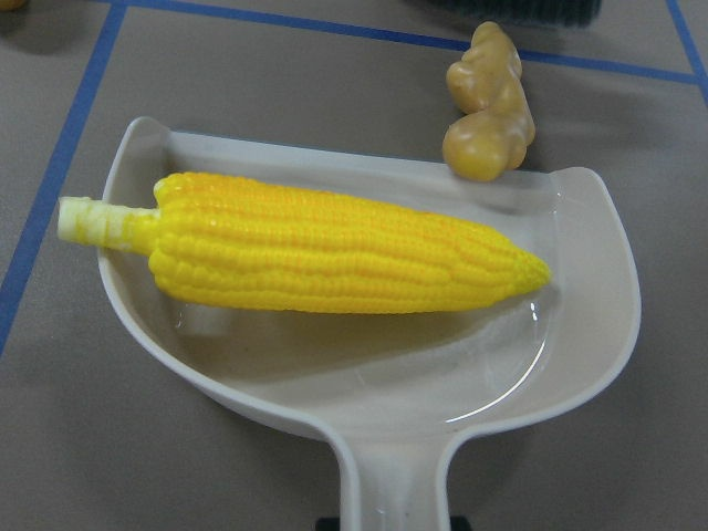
From where this photo was taken, how far away is the yellow corn cob @ x=239, y=242? Round it. Use a full sentence.
Answer: The distance between the camera and the yellow corn cob @ x=239, y=242 comes out to 0.18 meters.
How long is the yellow corn cob @ x=239, y=242 from one end to the other? Round it. Use a full sentence.
Answer: Tip to tip, the yellow corn cob @ x=239, y=242 measures about 0.21 meters.
Width across the yellow corn cob @ x=239, y=242, please. Round it. Use a full sentence.
Answer: The width across the yellow corn cob @ x=239, y=242 works out to 0.05 meters.
